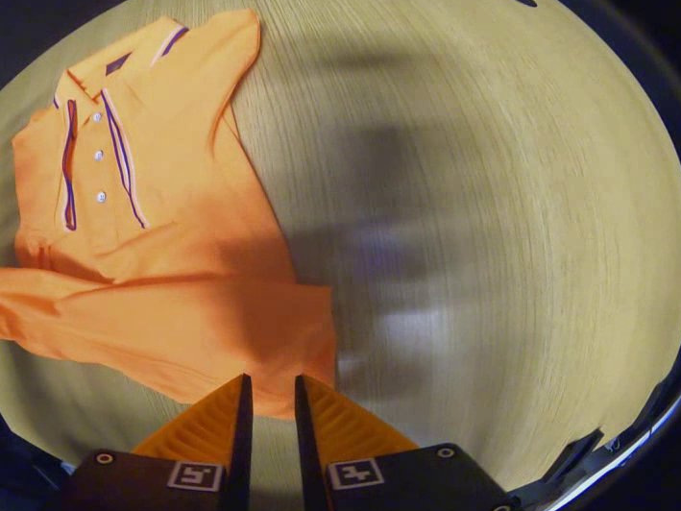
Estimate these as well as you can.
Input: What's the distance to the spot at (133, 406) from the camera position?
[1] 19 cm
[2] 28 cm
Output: 1
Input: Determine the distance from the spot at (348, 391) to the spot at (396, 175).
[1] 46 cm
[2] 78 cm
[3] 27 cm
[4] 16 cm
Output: 4
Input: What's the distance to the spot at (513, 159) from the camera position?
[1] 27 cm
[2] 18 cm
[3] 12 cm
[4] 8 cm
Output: 2
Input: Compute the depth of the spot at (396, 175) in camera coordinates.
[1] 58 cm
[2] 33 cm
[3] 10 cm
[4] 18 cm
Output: 4
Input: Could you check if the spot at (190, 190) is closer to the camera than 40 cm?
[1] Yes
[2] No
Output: 1
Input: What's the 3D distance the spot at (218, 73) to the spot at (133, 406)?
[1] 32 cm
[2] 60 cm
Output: 1
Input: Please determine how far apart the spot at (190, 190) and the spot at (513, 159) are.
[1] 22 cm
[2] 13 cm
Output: 1
